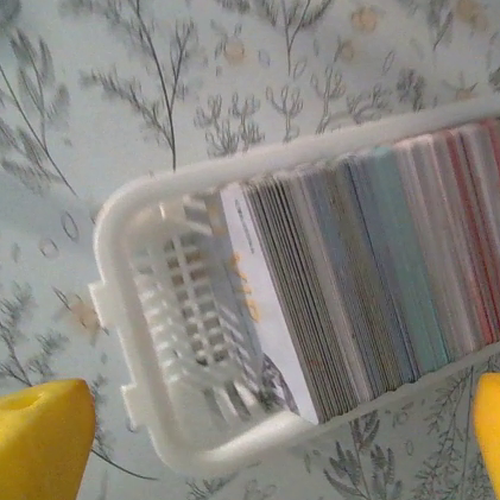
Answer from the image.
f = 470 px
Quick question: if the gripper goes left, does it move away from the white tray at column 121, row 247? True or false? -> False.
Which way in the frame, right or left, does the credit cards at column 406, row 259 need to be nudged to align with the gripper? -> left
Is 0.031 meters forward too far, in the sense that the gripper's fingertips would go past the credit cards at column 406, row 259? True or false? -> False.
